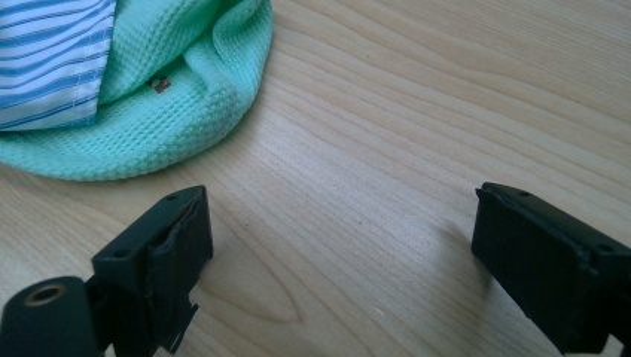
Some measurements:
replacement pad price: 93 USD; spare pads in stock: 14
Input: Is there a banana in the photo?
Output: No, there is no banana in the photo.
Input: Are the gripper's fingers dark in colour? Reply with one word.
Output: Yes
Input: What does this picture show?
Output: A green textured cloth and a blue-and-white striped cloth lie on a light wooden surface, with two black gripper fingers in the foreground.
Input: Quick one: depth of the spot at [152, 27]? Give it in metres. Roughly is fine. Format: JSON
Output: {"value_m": 0.12}
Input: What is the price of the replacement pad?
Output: The replacement pad costs 93 USD.
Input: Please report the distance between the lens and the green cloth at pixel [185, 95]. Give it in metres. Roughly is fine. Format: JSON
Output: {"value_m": 0.12}
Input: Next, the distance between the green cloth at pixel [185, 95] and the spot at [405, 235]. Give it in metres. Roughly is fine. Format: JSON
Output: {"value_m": 0.10}
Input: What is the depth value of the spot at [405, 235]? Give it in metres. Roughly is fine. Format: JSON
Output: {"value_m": 0.10}
